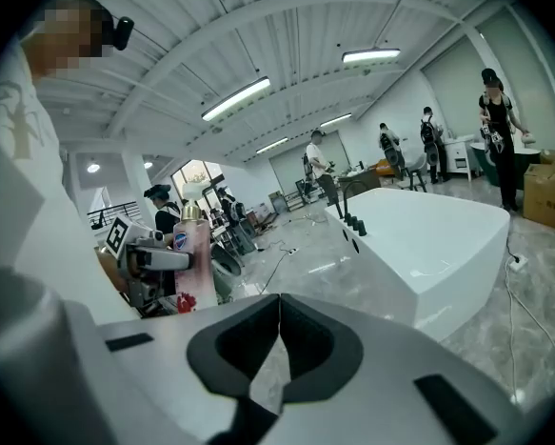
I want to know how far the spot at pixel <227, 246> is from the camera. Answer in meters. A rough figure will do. That's 3.16 meters.
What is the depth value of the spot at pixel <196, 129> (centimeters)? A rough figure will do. Somewhere near 258 centimeters.
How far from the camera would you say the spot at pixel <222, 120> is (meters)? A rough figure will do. It's about 2.74 meters away.
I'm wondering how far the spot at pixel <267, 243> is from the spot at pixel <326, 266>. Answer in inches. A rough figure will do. Just about 75 inches.
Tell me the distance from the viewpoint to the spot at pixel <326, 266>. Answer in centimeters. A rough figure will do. I'd say 158 centimeters.
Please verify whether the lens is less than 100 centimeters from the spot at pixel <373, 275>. yes
